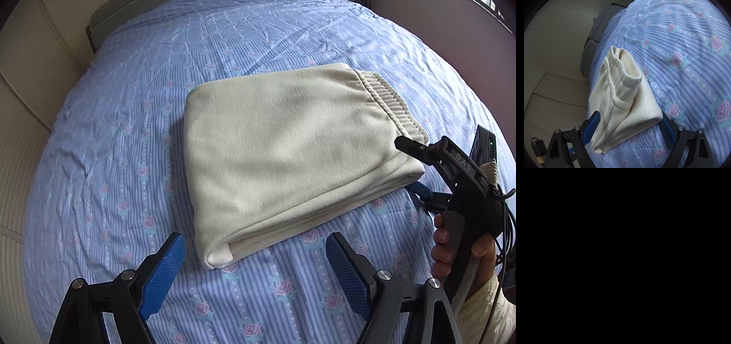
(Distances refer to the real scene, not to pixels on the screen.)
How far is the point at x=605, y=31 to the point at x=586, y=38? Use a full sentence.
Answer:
A string stretched from the point at x=605, y=31 to the point at x=586, y=38 would measure 82 cm.
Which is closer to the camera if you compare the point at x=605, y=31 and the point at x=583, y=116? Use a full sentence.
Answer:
In the comparison between the point at x=605, y=31 and the point at x=583, y=116, the closer to the camera is the point at x=605, y=31.
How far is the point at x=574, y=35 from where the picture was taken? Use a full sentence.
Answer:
The estimated depth of the point at x=574, y=35 from the camera is 127 cm.
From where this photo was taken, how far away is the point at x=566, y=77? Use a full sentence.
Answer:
The camera is separated from the point at x=566, y=77 by 194 cm.
